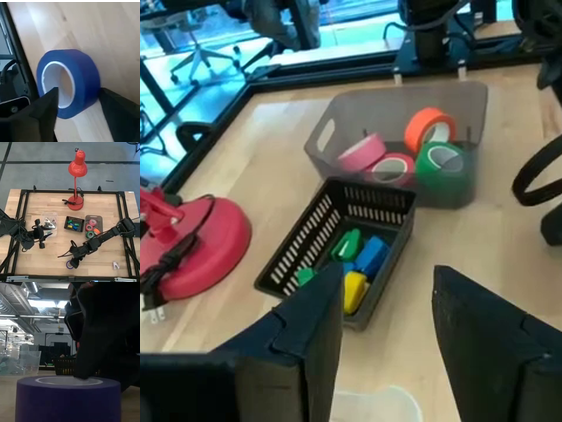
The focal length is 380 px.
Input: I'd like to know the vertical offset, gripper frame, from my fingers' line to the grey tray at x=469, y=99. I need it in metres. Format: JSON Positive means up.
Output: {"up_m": 0.029}
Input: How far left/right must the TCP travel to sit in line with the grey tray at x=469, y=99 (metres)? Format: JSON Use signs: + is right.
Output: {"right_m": 0.136}
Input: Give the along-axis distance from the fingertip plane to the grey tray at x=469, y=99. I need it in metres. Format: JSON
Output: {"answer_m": 0.392}
